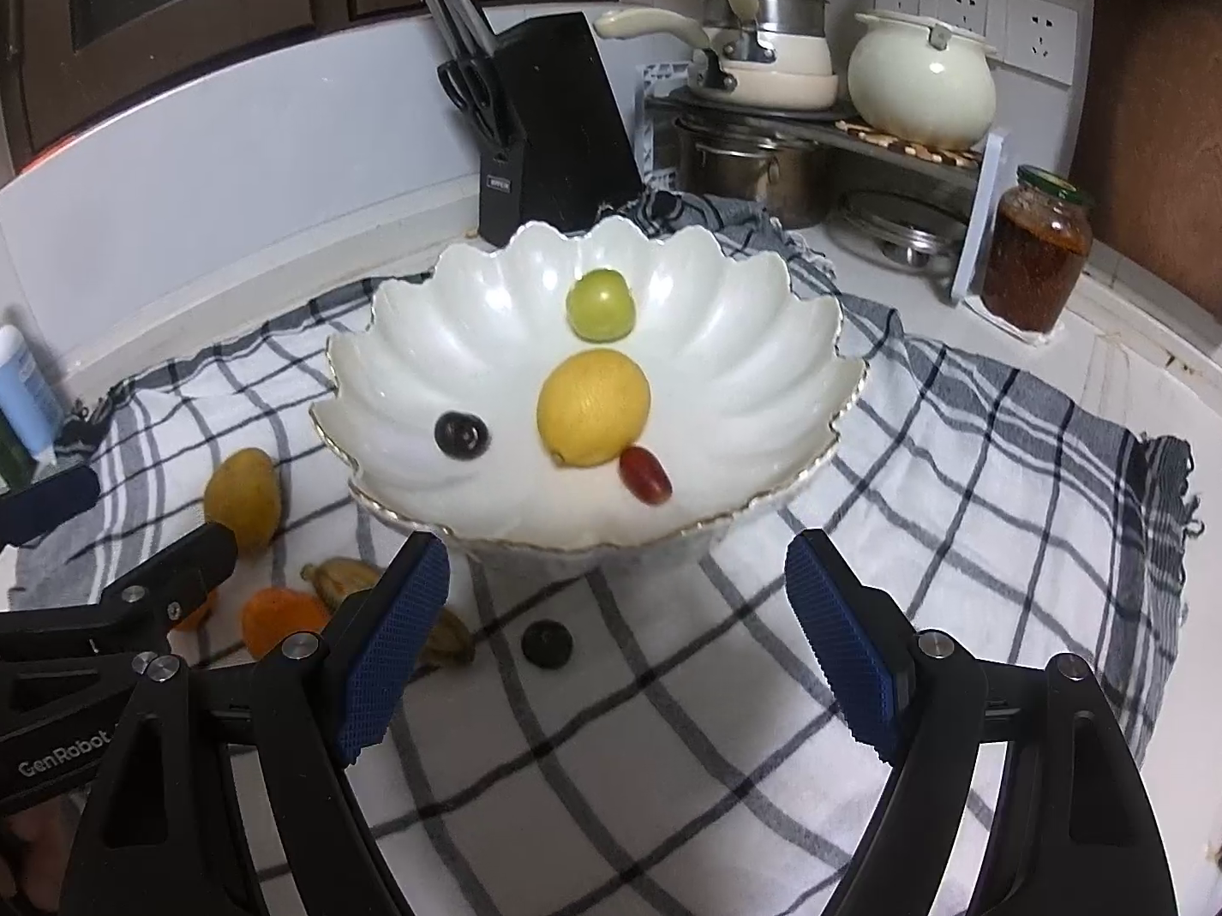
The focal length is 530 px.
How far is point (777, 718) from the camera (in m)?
0.174
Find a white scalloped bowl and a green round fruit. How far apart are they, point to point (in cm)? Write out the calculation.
White scalloped bowl: at (753, 386), depth ≈ 31.3 cm
Green round fruit: at (601, 308), depth ≈ 34.1 cm
Gap in the image plane ≈ 10.6 cm
Depth gap = 34.1 - 31.3 = 2.8 cm
Straight-line distance = sqrt(gap in the image plane^2 + depth gap^2) = sqrt(10.6^2 + 2.8^2) = 11.0 cm
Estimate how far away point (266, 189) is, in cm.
39.7
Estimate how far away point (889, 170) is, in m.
0.541
